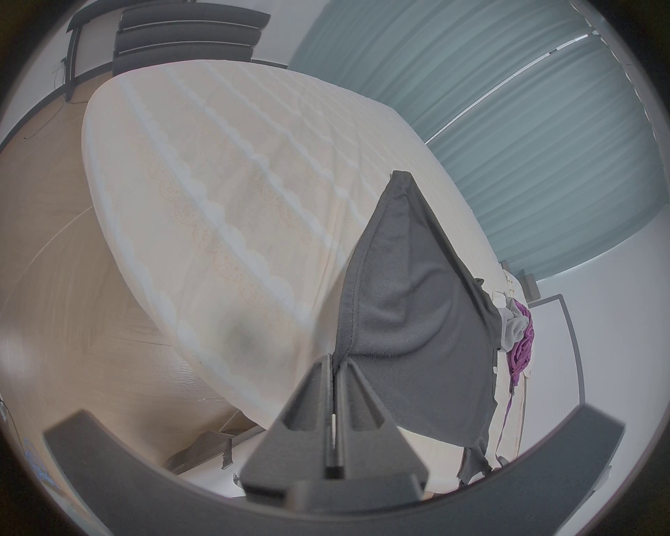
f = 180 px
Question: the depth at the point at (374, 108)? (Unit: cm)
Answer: Approx. 61.9 centimeters

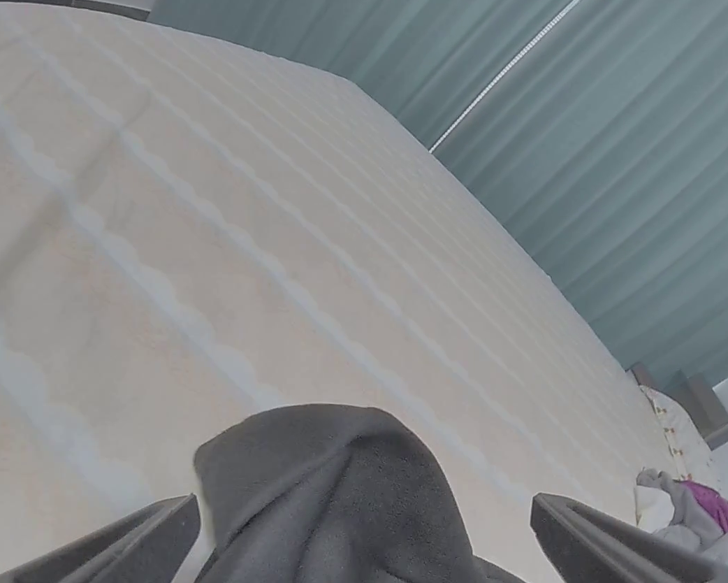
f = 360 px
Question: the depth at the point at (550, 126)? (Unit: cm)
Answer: Approx. 119.9 centimeters

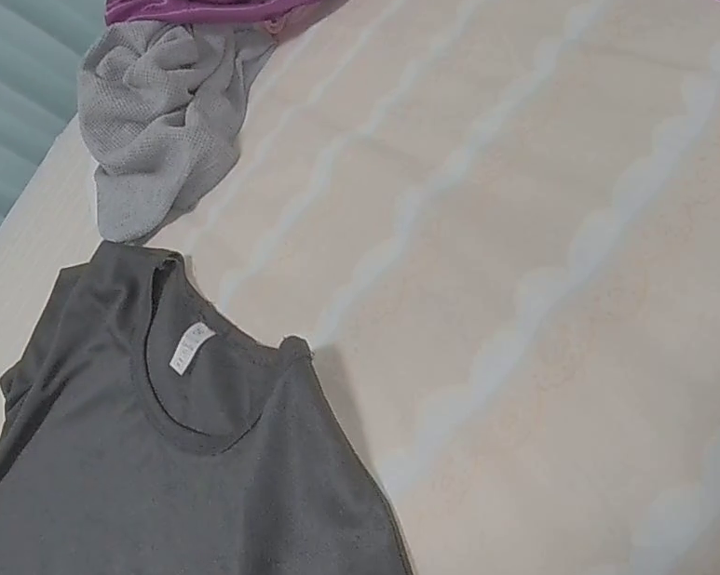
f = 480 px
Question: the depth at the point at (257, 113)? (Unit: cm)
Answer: Approx. 38.6 centimeters

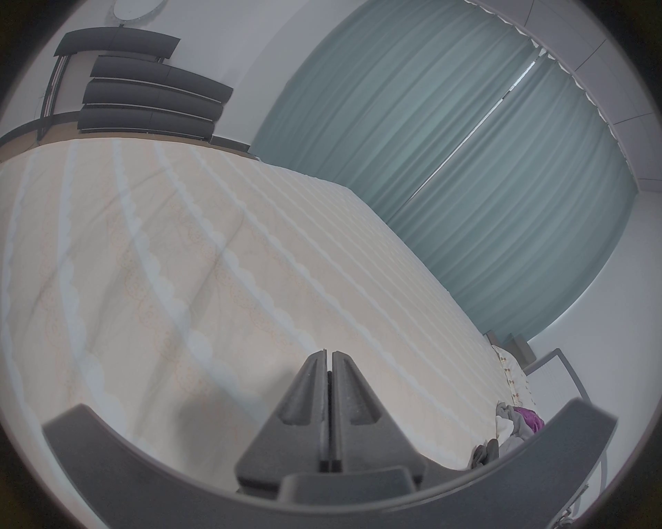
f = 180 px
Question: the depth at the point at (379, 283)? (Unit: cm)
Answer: Approx. 37.1 centimeters

